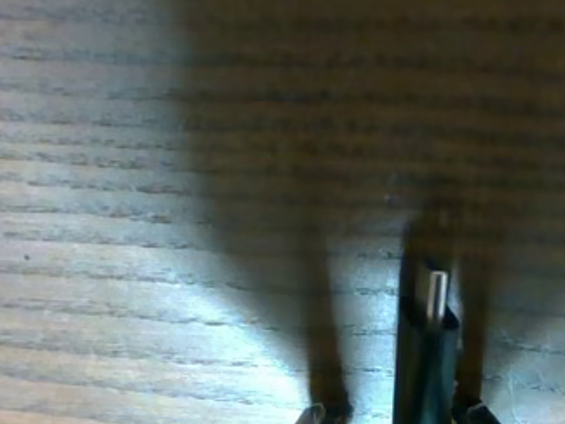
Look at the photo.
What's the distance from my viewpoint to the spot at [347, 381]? 89 millimetres.
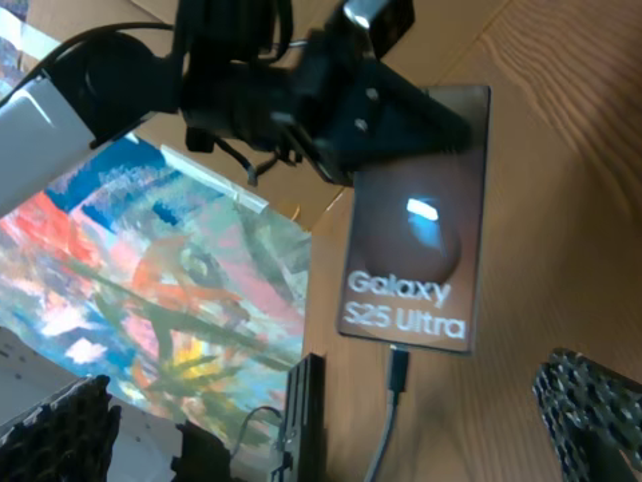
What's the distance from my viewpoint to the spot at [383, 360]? 479 millimetres.
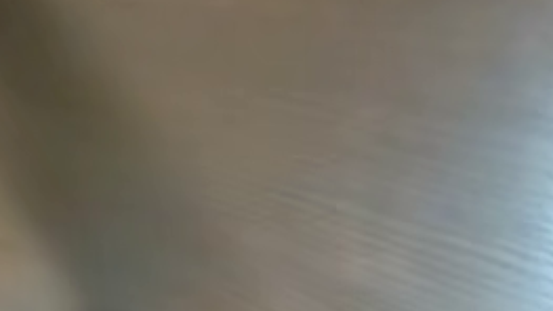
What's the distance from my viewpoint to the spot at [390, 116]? 208 millimetres.
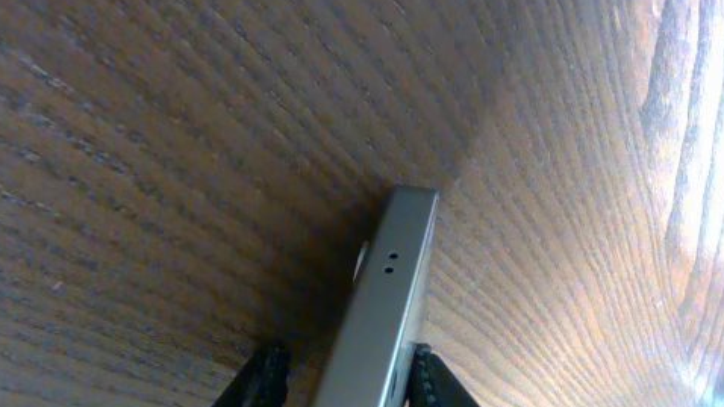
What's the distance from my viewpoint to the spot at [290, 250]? 85 millimetres.
